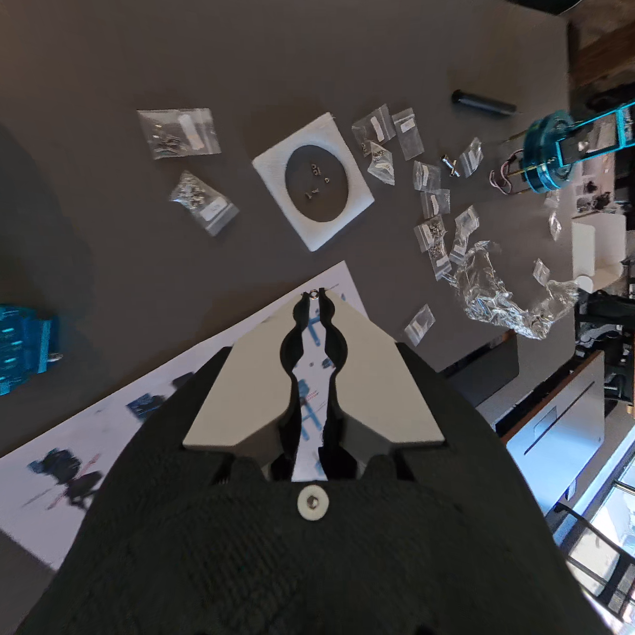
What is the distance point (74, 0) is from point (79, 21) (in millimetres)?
15

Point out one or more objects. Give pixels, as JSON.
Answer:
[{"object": "open booklet", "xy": [213, 349]}, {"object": "dozen small clear bags", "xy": [426, 192]}]

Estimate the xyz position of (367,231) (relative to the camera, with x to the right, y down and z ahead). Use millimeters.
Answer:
(70, -121, 372)

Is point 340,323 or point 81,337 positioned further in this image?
point 81,337

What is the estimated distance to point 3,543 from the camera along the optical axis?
227 mm

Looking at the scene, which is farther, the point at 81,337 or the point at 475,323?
the point at 475,323

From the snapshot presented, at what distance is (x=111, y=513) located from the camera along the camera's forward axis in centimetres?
5.2

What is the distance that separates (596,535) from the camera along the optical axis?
1821 mm

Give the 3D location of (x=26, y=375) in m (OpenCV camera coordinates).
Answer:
(-0.218, 0.043, 0.199)

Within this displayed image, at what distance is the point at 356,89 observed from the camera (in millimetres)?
340

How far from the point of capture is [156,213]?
0.26 meters

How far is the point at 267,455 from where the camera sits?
0.234ft

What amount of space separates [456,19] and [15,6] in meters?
0.53

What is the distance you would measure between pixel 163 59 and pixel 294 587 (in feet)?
1.23

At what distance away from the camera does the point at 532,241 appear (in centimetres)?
56.9

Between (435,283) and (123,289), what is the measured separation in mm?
429

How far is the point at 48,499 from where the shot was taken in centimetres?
23.8

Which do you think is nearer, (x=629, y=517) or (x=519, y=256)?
(x=519, y=256)
